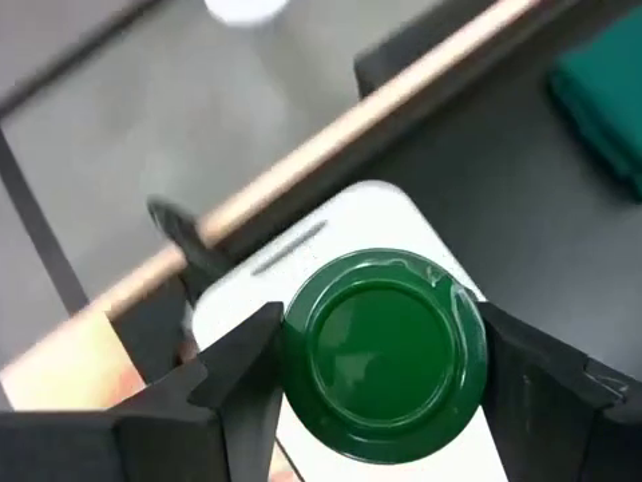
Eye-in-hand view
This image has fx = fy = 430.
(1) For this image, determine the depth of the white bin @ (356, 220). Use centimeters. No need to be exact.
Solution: 23 centimeters
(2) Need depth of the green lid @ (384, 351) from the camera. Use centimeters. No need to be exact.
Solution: 9 centimeters
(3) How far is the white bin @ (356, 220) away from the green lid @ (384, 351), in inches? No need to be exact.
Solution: 6 inches
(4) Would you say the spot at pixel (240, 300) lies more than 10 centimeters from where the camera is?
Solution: yes
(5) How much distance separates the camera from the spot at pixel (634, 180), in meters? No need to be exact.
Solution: 0.28 meters
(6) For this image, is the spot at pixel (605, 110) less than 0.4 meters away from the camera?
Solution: yes
